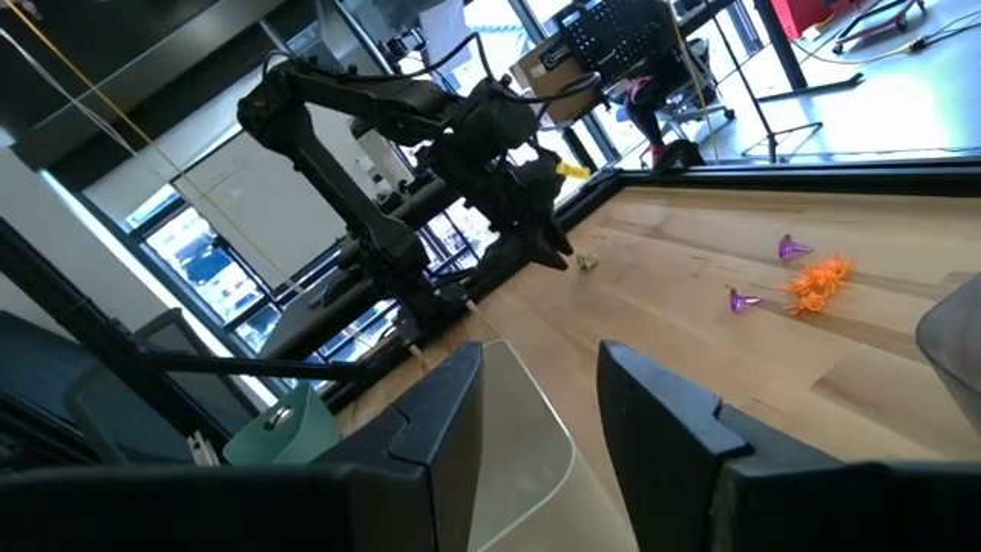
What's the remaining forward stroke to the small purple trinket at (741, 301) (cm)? 26.3 centimeters from the fingertips.
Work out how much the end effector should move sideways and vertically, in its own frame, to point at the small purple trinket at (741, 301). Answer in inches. The gripper should go 7.0 inches to the right and 3.9 inches down.
